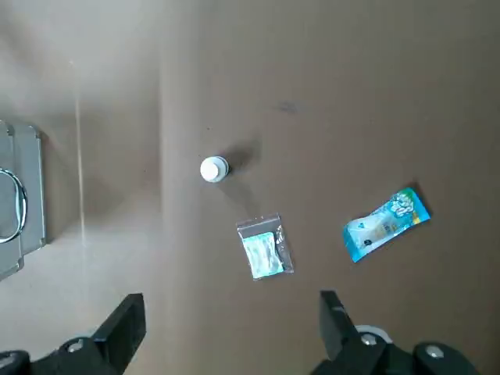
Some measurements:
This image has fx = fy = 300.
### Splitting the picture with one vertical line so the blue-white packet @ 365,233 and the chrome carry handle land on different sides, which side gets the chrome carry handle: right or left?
left

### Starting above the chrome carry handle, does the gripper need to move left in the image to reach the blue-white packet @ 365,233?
no

